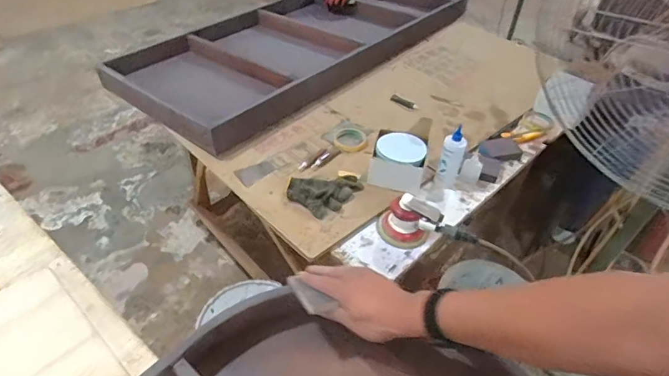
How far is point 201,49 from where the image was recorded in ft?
4.98

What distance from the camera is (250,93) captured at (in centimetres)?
140.1

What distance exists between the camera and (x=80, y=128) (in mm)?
2374

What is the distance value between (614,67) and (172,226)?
70.44 inches

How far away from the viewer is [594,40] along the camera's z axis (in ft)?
5.26

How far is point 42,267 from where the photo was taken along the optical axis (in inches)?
39.48

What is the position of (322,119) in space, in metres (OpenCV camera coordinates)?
(-0.036, -0.208, 1.323)

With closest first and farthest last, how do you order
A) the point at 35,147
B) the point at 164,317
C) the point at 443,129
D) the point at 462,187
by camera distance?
the point at 462,187 → the point at 443,129 → the point at 164,317 → the point at 35,147

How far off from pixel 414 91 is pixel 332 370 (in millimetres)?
1084

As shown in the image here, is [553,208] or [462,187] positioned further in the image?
[553,208]

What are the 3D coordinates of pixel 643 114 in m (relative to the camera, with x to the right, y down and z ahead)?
(0.948, -0.227, 1.364)

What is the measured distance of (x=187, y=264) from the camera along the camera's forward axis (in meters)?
1.85

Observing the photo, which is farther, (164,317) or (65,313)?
(164,317)

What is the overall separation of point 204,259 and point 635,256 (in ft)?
5.80

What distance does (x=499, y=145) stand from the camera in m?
1.26

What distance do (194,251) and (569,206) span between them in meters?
1.70

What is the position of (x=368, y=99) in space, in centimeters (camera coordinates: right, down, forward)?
(10.8, -28.3, 141.0)

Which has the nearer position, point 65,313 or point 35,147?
point 65,313

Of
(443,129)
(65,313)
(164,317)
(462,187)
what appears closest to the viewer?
(65,313)

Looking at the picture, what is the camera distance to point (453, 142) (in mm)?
1088

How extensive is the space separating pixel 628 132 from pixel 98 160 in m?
2.35

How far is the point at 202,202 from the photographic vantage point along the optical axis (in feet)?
5.92

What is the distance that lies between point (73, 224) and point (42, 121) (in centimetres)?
78.9
